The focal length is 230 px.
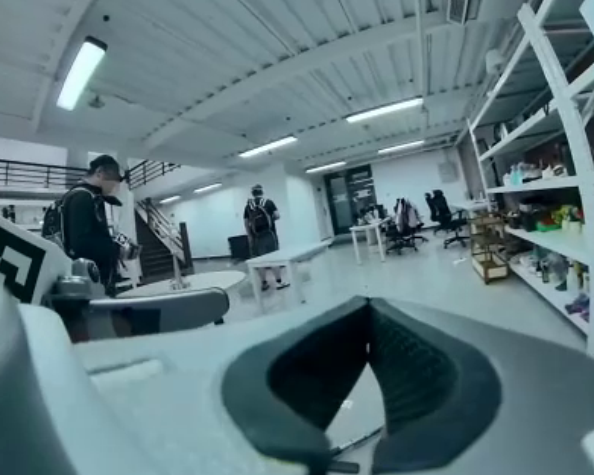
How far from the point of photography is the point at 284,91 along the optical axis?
2.853 m

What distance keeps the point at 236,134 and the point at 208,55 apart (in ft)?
7.052

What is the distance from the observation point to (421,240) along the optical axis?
204.67 inches

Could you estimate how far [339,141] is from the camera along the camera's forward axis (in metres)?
4.799

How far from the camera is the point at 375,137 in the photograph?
15.157 feet

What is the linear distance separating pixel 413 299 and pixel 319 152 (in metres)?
4.050

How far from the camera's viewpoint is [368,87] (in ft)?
9.190

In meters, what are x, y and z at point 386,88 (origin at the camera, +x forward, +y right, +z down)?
(2.841, 1.291, -2.301)

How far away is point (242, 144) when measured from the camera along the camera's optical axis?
475.1 centimetres

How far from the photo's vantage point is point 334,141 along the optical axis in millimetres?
4801

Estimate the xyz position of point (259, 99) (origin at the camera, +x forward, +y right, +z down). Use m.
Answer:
(3.013, -0.653, -1.945)

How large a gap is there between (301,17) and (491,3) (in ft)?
5.630

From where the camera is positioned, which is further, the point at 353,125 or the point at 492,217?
the point at 353,125

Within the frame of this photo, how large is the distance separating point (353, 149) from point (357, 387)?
15.792 feet

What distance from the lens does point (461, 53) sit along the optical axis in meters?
1.808

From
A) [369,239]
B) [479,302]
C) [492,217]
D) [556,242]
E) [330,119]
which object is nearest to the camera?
[556,242]

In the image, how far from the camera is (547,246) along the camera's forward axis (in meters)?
0.935

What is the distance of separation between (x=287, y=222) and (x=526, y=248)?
15.639 feet

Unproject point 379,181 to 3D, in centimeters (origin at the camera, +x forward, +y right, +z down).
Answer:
(505.0, 191.3, -130.7)

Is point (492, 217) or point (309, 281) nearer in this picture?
point (492, 217)

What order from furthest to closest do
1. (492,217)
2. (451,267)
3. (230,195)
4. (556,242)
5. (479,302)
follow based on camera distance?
(230,195)
(451,267)
(492,217)
(479,302)
(556,242)

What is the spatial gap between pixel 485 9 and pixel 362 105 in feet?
8.728
